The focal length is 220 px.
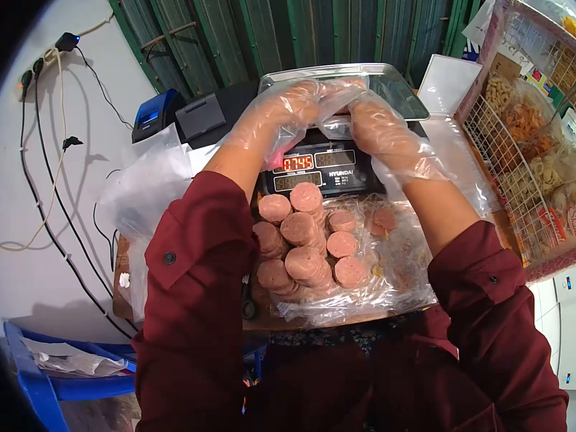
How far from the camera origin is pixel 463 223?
17.7 centimetres

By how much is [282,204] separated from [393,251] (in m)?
0.205

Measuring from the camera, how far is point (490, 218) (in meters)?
0.314

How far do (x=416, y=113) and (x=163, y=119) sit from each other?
51.6 cm

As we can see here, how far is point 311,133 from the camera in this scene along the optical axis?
38.7cm

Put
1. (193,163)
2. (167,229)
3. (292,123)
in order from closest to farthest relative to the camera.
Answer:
(167,229)
(292,123)
(193,163)

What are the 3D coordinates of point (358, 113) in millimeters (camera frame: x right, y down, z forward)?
(91, -138, 264)

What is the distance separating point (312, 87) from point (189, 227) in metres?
0.237

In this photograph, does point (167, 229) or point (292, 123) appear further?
point (292, 123)

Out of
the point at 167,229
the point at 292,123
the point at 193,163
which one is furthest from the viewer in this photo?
the point at 193,163

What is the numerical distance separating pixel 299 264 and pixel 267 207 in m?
0.089

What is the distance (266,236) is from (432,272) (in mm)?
212

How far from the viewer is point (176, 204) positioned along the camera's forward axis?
20.1 centimetres

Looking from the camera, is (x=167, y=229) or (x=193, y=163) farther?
(x=193, y=163)

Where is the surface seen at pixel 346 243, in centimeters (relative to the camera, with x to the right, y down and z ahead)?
(8.9, 4.1, 33.0)

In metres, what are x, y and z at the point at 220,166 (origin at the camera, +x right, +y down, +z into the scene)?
(-0.069, -0.050, 0.215)

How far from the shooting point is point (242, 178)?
22.6 centimetres

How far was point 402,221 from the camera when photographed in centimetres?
36.2

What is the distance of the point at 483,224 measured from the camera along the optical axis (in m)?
0.167

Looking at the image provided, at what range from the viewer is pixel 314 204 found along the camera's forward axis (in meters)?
0.299

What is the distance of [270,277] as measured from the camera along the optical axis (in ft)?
0.912

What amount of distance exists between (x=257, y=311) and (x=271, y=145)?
0.864 ft
